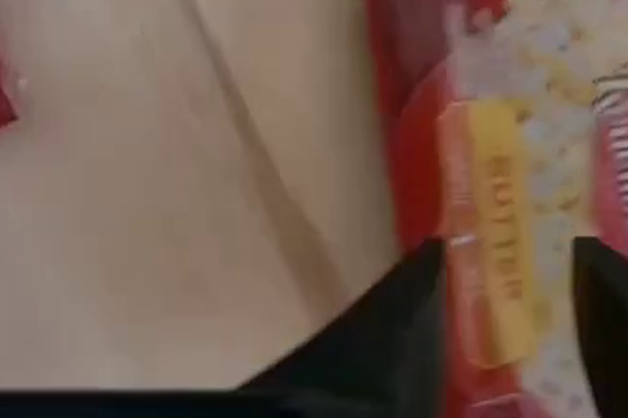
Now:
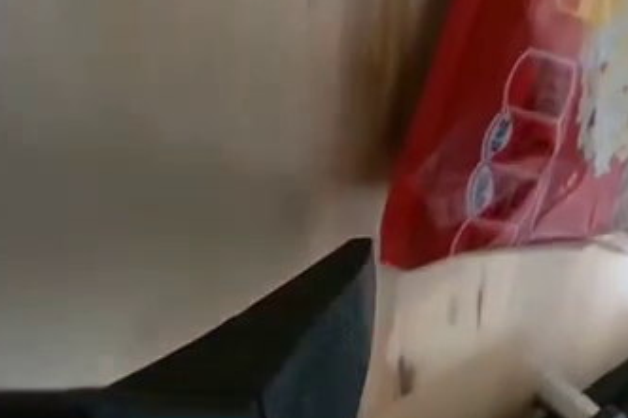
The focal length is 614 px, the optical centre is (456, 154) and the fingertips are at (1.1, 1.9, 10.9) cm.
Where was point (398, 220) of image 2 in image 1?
out of view
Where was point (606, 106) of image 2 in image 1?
[586, 390]
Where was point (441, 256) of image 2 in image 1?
out of view
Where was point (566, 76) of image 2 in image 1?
[513, 405]
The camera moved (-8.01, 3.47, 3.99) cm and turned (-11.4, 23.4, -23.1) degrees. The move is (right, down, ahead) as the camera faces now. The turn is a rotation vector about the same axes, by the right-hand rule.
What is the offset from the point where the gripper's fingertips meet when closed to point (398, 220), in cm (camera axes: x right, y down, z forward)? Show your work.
Same point in image 1: out of view, so can't triangulate
Depth by eye ≈ 10.9 cm
Right of the camera = (x - centre x) × depth / focal length = (398 - 456) × 10.9 / 614 = -1.0 cm
Down from the camera = (y - centre y) × depth / focal length = (220 - 154) × 10.9 / 614 = 1.2 cm
Offset = (right, down, depth) - fingertips = (-1.0, 1.2, 10.9) - (1.1, 1.9, 10.9) = (-2.1, -0.7, 0.0) cm
If I closed now, would that point be between the fingertips? maybe
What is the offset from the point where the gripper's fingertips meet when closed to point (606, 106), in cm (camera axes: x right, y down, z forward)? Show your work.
Same point in image 1: (586, 390)
Lens distortion: small
Without the rotation = (586, 390) rotated by (11.4, -23.4, 23.1) degrees = (261, 244)
Shift in x = 261 - 606 = -345 px
Pixels from centre = 261 - 456 = -195 px
Depth = (focal length × move right - pixels from centre × move ahead) / shift = (614 × (-8.01) - (-195) × 3.99) / (-345) = (-4918.14 - (-778.05)) / (-345) = -4140.09 / (-345) = 12.0 cm
Right of the camera = (x - centre x) × depth / focal length = (606 - 456) × 12.0 / 614 = 2.9 cm
Down from the camera = (y - centre y) × depth / focal length = (106 - 154) × 12.0 / 614 = -0.9 cm
Offset = (right, down, depth) - fingertips = (2.9, -0.9, 12.0) - (1.1, 1.9, 10.9) = (1.8, -2.8, 1.1) cm
If I closed now, would that point be between the fingertips? no
